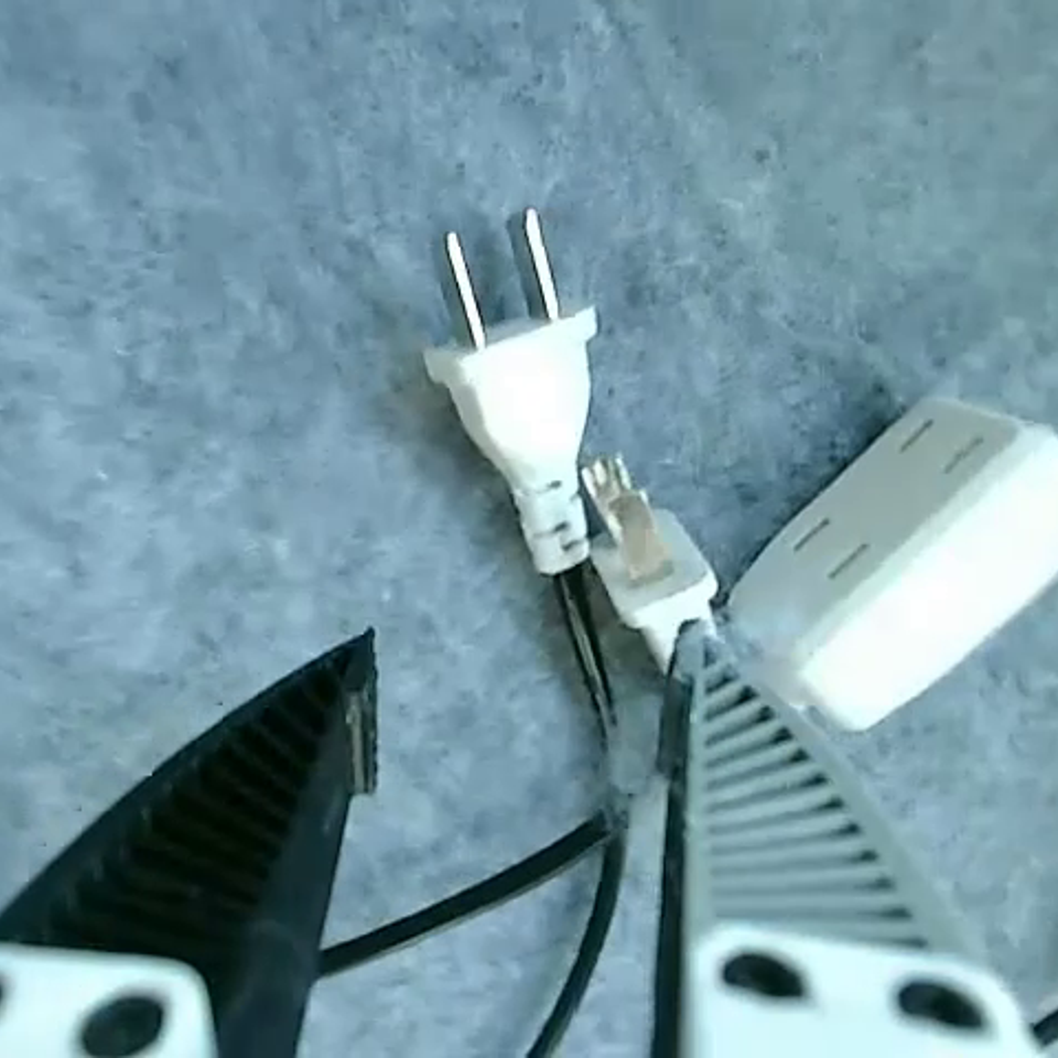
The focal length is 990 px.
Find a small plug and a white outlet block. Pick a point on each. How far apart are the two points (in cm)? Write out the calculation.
Small plug: pixel (642, 560), depth ≈ 15.5 cm
White outlet block: pixel (920, 560), depth ≈ 13.6 cm
Offset in the image plane ≈ 3.4 cm
Depth offset = 15.5 - 13.6 = 1.9 cm
Distance = √(offset in the image plane² + depth offset²) = √(3.4² + 1.9²) = 3.9 cm
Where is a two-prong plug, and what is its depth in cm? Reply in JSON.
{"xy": [521, 389], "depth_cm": 14.4}
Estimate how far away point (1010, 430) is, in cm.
13.7
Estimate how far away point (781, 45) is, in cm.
14.4
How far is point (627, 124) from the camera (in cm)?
14.5
